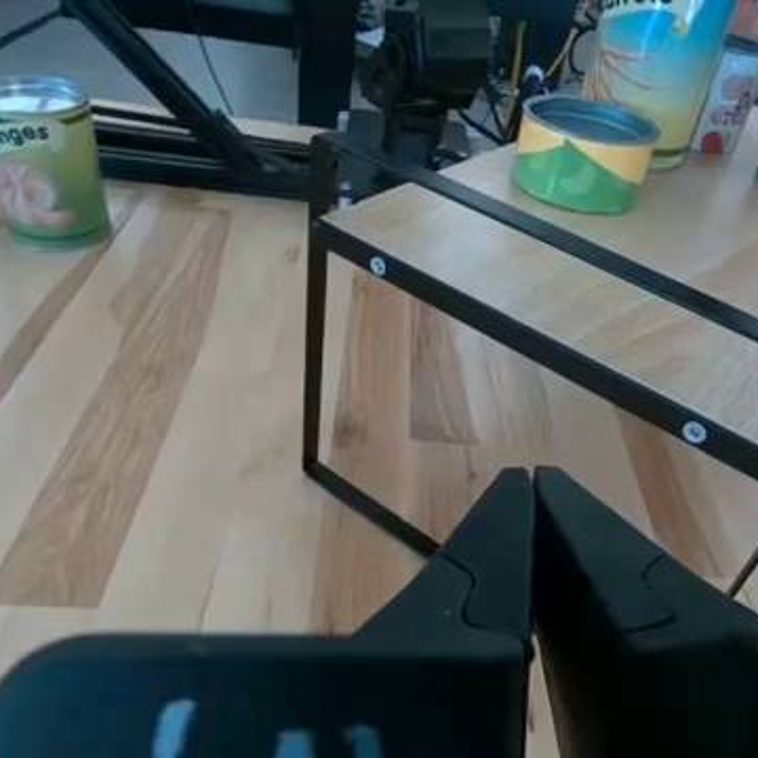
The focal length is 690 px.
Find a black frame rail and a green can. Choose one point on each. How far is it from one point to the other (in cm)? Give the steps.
Black frame rail: pixel (679, 420), depth ~ 21.6 cm
Green can: pixel (34, 112), depth ~ 42.7 cm
Gap across the image ~ 38.4 cm
Depth gap = 42.7 - 21.6 = 21.1 cm
Straight-line distance = sqrt(gap across the image**2 + depth gap**2) = sqrt(38.4**2 + 21.1**2) = 43.8 cm
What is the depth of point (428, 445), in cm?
39.1
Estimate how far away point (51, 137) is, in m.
0.439
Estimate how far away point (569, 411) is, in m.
0.434
